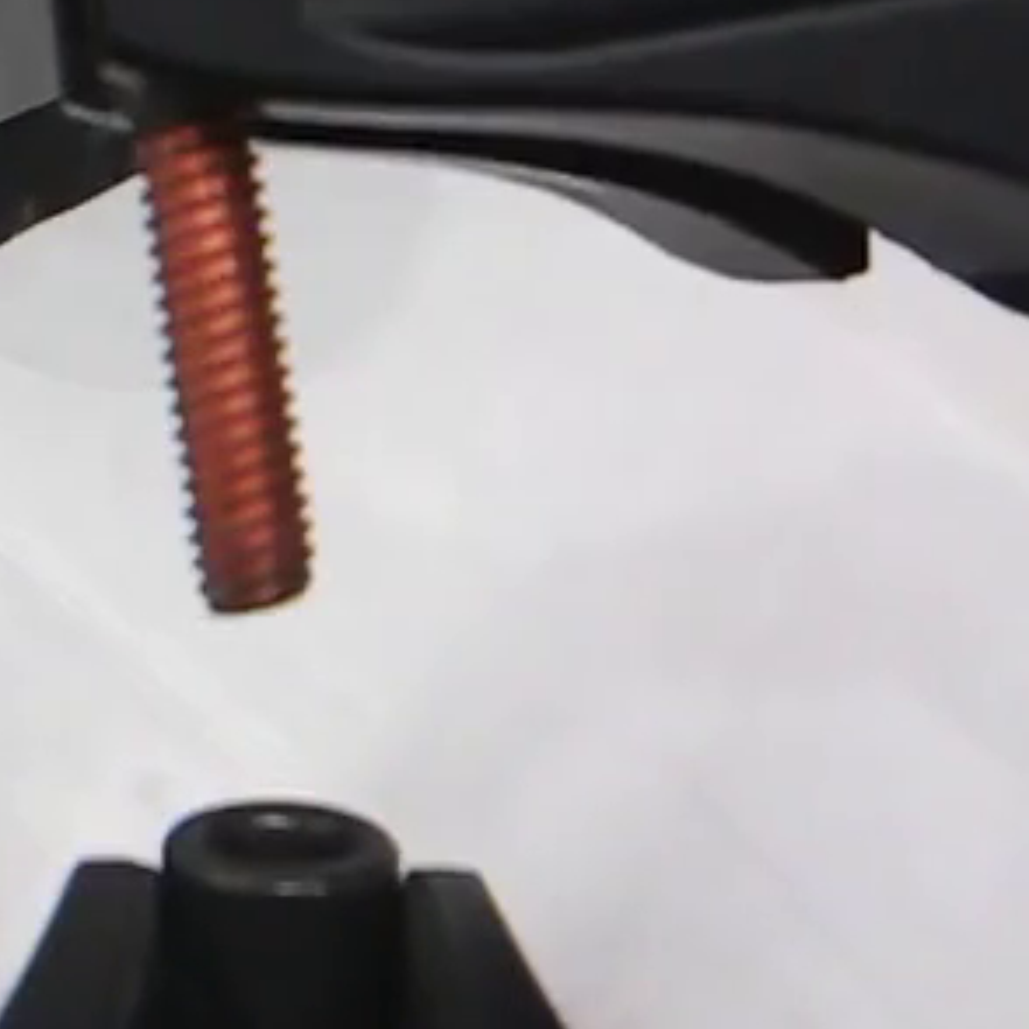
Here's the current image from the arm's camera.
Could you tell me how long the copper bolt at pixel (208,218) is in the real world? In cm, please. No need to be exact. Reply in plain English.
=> The maximum extent of the copper bolt at pixel (208,218) is roughly 3 centimeters.
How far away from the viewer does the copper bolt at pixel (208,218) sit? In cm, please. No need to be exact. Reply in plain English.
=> Looking through the camera, the copper bolt at pixel (208,218) is about 12 centimeters away.
